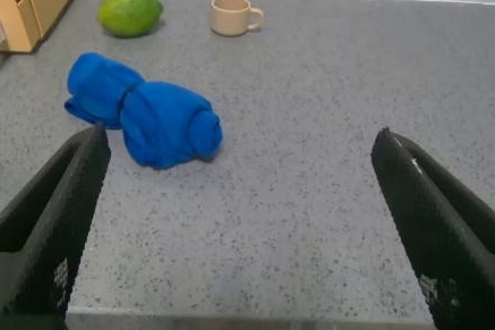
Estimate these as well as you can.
from the camera's view, the handle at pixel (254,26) is, relative to the blue cloth at pixel (165,118), on the right.
Vertical direction in the photo, the handle to the blue cloth at pixel (165,118): down.
depth from camera, the handle vs the blue cloth at pixel (165,118): farther
